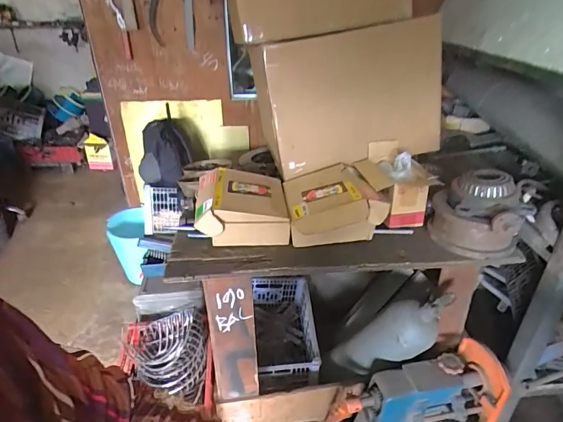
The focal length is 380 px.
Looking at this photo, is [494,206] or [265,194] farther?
[265,194]

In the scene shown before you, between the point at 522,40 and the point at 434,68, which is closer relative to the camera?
the point at 522,40

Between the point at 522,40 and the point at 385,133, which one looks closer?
the point at 522,40

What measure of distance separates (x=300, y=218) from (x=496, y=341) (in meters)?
0.84

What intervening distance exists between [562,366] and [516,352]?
15.1 centimetres

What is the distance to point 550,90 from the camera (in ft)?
3.97

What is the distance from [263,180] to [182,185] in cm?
34.4

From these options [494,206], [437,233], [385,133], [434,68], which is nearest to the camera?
[494,206]

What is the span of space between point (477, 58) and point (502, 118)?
0.26 m

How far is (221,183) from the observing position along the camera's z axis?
1.07 m

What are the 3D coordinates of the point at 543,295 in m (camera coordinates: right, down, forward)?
(0.657, 0.213, 0.959)

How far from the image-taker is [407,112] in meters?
1.39

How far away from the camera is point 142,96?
1689mm

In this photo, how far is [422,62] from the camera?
1271 mm

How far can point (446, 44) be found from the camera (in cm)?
133.5

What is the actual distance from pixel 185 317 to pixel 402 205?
838mm

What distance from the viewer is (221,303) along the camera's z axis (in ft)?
3.29

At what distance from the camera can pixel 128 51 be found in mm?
1506

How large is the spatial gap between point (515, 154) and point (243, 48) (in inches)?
42.85

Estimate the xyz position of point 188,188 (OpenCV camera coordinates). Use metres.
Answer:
(-0.324, -0.078, 1.335)

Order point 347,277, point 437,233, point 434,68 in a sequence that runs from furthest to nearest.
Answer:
point 347,277, point 434,68, point 437,233

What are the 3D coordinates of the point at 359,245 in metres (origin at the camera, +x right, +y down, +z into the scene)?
(0.207, 0.091, 1.021)

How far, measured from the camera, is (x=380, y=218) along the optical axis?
0.97 meters
